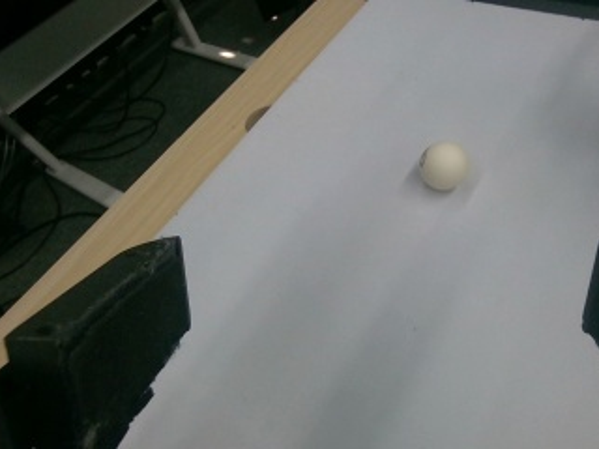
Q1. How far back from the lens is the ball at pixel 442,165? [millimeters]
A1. 322 mm from the camera.

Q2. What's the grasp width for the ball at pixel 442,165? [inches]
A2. Something like 1.7 in.

